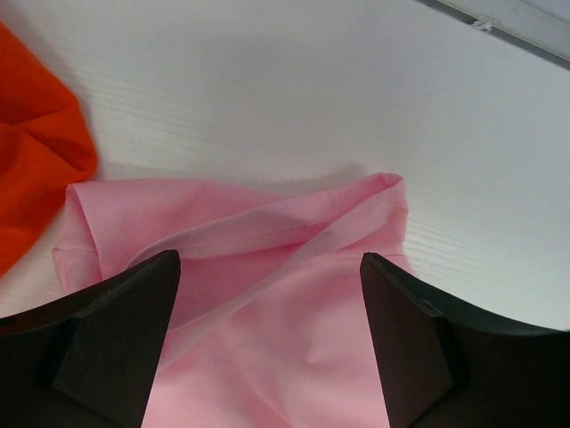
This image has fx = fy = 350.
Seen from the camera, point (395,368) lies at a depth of 0.103 m.
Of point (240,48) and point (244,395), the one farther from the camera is point (244,395).
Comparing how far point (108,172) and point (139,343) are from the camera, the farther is point (108,172).
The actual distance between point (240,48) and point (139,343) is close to 0.139 m.
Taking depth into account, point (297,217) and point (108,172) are 0.094 m apart.
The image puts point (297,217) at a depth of 0.178 m.
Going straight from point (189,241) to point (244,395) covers 0.098 m.
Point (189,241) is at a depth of 0.169 m.
